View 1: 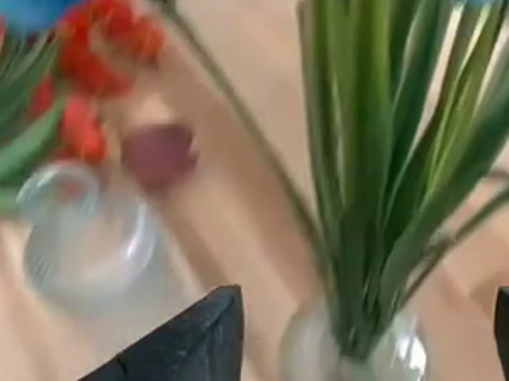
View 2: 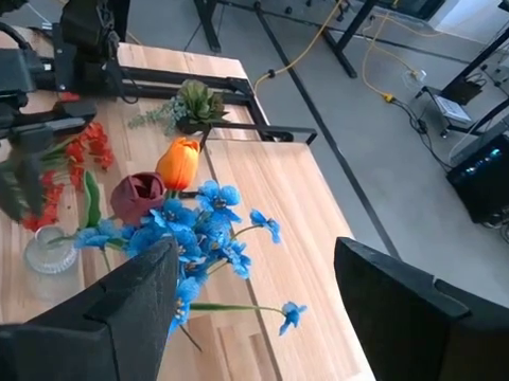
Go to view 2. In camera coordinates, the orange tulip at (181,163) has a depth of 264 mm.
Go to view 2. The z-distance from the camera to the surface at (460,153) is 2974 mm.
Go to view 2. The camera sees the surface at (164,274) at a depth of 86 mm.
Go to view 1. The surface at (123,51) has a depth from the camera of 449 mm.
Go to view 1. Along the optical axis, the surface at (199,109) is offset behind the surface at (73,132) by 63 mm.
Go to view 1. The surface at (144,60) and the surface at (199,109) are 68 mm apart.
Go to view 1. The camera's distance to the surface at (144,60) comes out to 447 mm.
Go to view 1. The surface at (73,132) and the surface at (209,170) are 88 mm apart.
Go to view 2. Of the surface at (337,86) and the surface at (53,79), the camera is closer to the surface at (53,79).
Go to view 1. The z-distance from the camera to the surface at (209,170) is 384 mm.
